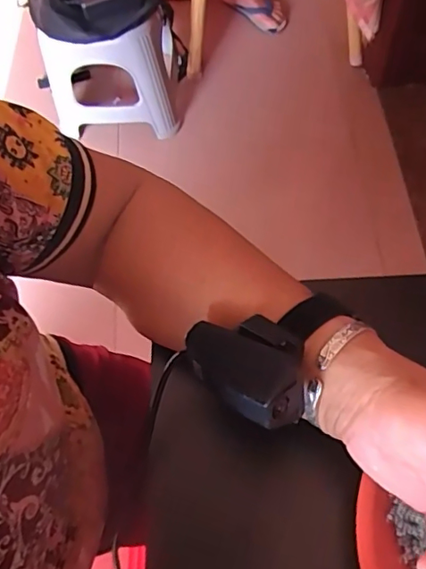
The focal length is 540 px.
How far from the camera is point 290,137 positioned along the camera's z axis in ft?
4.779

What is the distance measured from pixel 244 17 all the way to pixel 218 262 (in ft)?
4.585

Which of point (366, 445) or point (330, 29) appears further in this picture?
point (330, 29)

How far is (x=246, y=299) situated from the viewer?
305mm

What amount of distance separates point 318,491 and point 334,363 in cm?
14.1

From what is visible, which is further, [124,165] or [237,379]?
[124,165]

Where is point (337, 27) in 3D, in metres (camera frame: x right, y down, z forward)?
(0.348, -0.720, 1.480)

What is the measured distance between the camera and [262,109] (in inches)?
59.76

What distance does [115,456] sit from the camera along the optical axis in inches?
23.99

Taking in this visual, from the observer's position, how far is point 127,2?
3.666ft

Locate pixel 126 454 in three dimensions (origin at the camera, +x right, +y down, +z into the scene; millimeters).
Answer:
(-94, 185, 608)

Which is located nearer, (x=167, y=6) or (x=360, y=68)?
(x=167, y=6)

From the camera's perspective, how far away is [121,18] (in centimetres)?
113.3

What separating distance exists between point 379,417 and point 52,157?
227 mm

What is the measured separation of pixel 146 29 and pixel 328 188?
568 millimetres

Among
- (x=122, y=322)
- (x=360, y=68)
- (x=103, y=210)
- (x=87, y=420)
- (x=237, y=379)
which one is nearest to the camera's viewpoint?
(x=237, y=379)

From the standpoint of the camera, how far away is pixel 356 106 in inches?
56.43

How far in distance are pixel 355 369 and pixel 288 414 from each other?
4.1 cm

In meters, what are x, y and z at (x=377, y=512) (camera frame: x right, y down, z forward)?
(0.092, 0.127, 0.307)

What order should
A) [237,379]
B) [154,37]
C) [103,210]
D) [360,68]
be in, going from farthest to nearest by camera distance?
[360,68] → [154,37] → [103,210] → [237,379]

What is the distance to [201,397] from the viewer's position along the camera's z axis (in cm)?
39.6

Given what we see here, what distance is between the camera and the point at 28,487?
350mm

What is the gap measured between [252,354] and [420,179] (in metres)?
1.276
